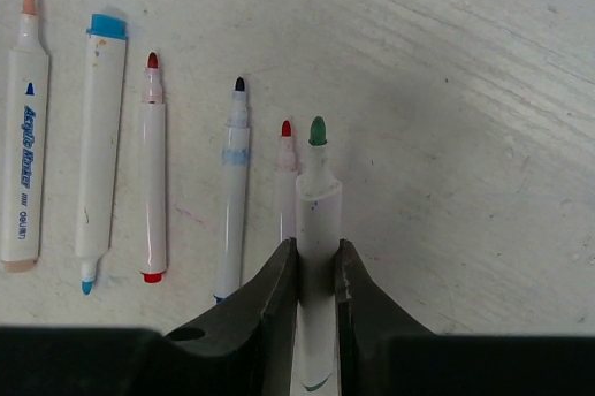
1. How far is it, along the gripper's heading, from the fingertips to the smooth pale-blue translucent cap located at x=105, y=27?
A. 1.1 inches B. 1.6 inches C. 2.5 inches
C. 2.5 inches
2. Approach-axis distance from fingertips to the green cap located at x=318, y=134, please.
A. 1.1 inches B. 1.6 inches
A. 1.1 inches
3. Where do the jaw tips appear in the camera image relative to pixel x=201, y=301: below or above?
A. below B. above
B. above
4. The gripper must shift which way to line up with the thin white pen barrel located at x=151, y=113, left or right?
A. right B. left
B. left
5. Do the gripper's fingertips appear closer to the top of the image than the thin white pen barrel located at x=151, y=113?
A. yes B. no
B. no
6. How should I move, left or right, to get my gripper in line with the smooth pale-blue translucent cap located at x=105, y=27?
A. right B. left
B. left
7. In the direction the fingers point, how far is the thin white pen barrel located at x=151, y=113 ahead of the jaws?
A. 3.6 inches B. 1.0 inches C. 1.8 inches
C. 1.8 inches
